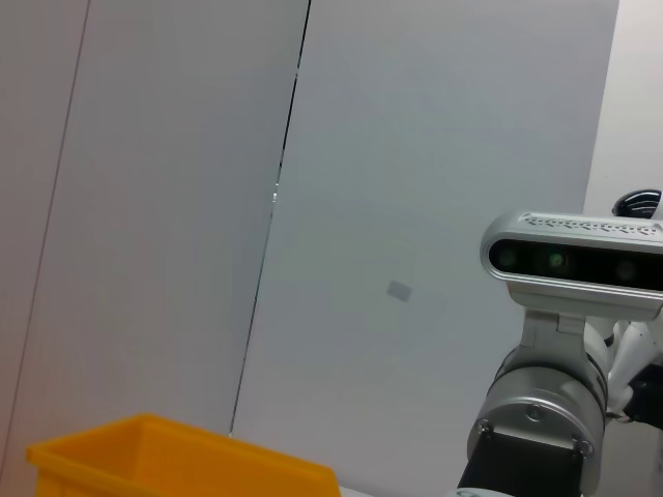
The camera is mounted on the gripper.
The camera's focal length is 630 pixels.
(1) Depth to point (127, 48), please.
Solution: around 55.2 cm
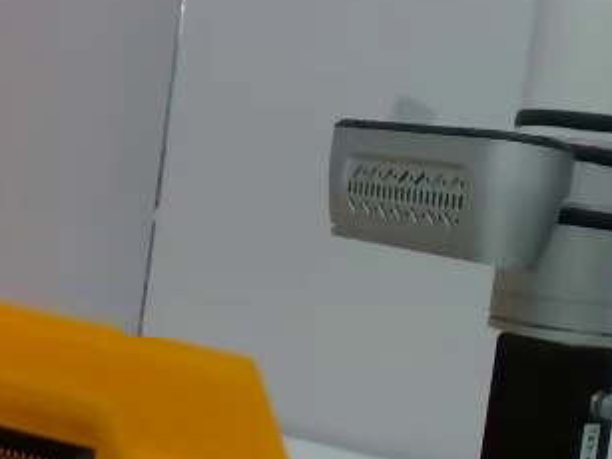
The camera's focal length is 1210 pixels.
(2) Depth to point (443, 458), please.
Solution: around 91.0 cm
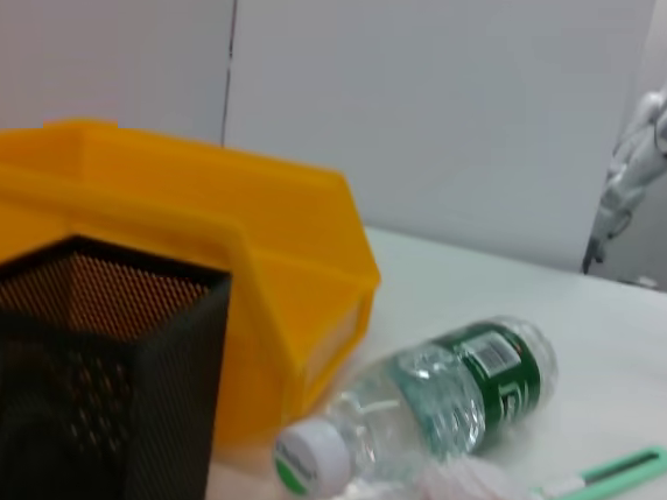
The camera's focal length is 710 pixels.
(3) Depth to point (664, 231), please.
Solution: around 224.1 cm
